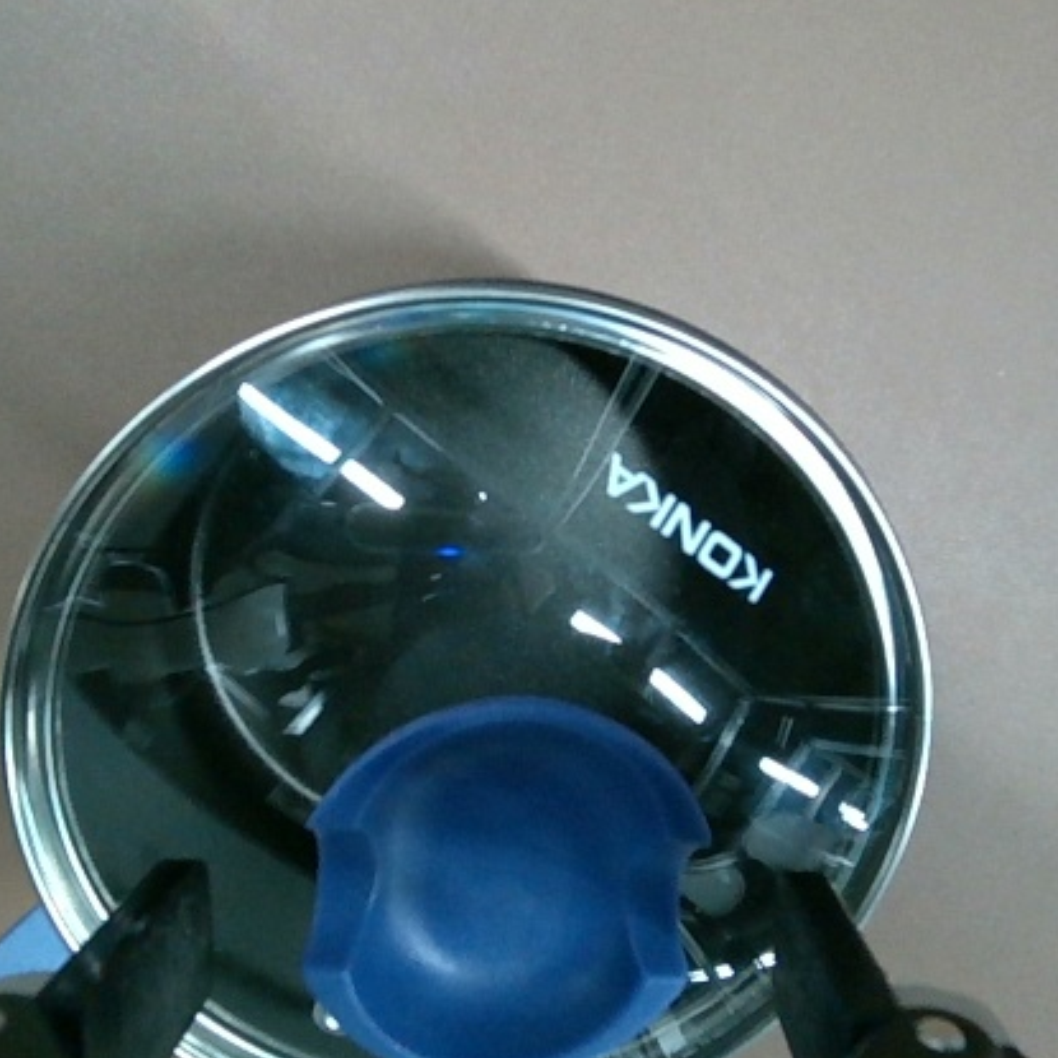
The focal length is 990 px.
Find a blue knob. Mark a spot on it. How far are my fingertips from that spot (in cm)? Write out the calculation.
Where the fingertips would meet: at (494, 927), depth ≈ 16.4 cm
Blue knob: at (498, 888), depth ≈ 14.2 cm
Forward = object depth − fingertip depth = 14.2 − 16.4 = -2.2 cm
Right of the fingertips ≈ 0.2 cm
Down from the fingertips ≈ -1.4 cm
Straight-line distance = √(forward² + right² + down²) = √((-2.2)² + 0.2² + (-1.4)²) = 2.6 cm
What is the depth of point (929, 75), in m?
0.242
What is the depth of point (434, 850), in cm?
14.0
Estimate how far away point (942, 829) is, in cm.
30.0
